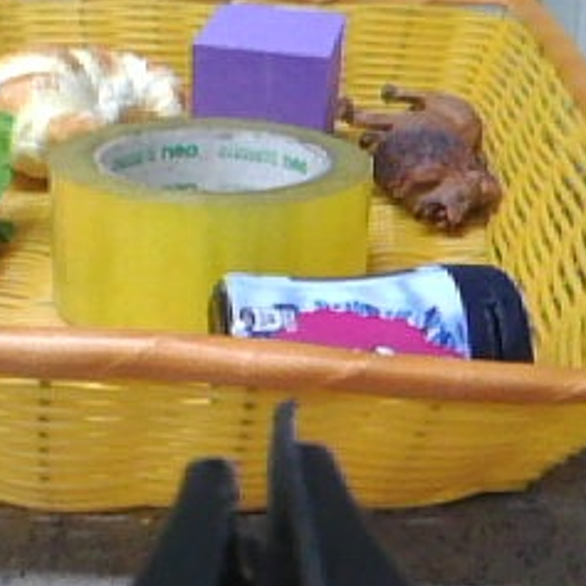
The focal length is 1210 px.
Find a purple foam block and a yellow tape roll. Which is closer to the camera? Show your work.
Purple foam block: pixel (265, 63), depth ≈ 50.9 cm
Yellow tape roll: pixel (161, 206), depth ≈ 36.4 cm
Comparison: 36.4 < 50.9
Closer: yellow tape roll
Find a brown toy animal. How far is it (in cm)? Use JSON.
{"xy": [426, 144], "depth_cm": 48.6}
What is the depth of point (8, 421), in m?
0.271
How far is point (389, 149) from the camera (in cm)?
49.6
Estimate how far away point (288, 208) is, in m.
0.369
